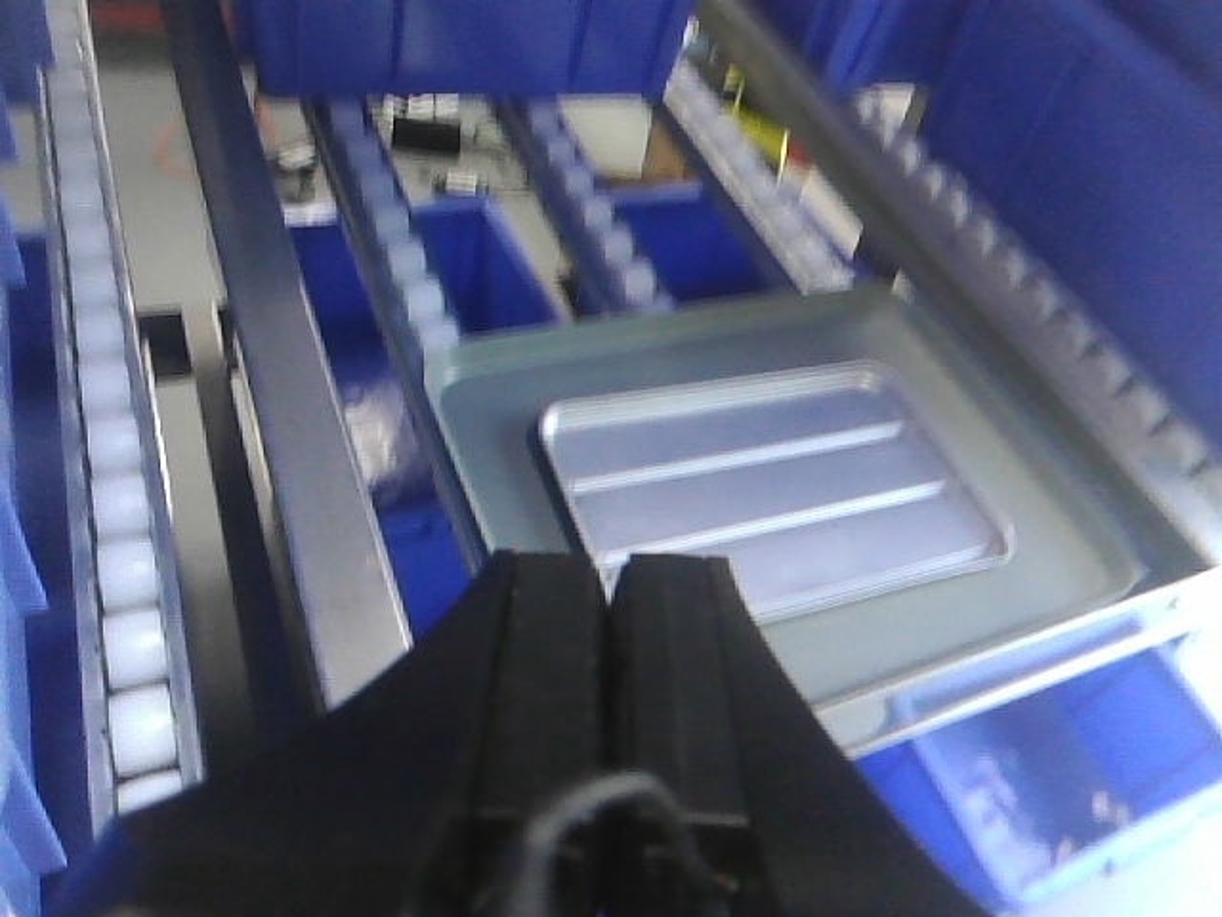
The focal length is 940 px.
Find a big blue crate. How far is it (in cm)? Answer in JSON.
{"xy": [503, 48], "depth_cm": 66.5}
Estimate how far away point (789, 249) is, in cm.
71.5
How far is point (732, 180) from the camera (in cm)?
76.4
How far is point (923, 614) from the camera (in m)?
0.441
